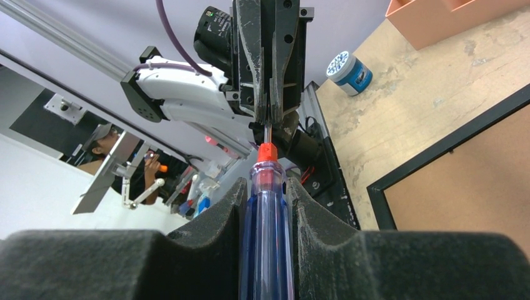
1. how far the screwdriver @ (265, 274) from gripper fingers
6.0 centimetres
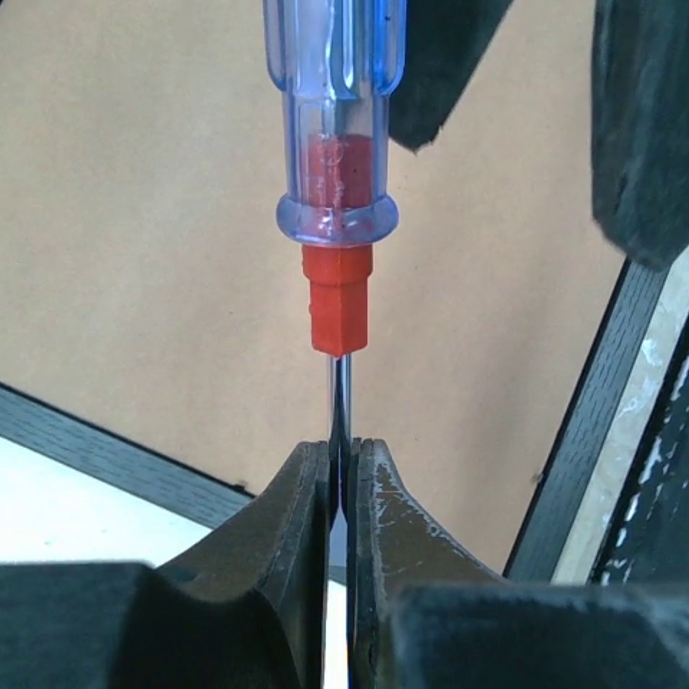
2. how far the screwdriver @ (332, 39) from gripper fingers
9.3 centimetres
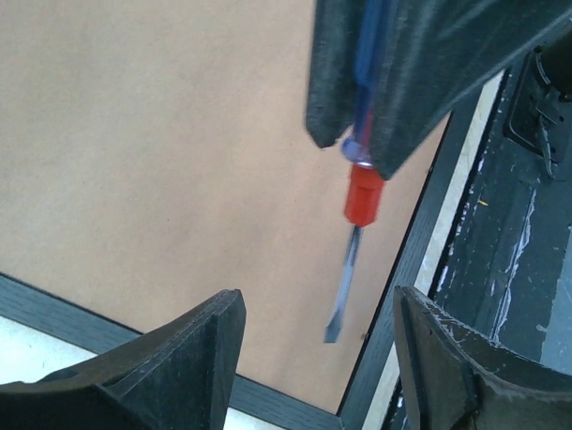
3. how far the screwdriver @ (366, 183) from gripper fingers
4.8 centimetres
